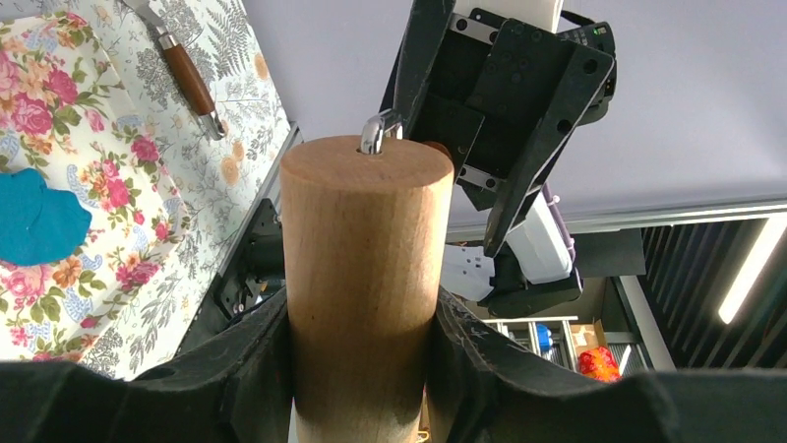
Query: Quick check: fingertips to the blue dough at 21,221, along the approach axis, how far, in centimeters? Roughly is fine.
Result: ~11 centimeters
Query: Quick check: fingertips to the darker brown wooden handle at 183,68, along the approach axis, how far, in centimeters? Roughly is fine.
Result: ~36 centimeters
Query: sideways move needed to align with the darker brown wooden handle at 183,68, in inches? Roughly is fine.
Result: 8 inches left
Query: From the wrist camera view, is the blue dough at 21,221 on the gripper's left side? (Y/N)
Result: Y
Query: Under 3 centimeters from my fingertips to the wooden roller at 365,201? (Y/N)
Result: N
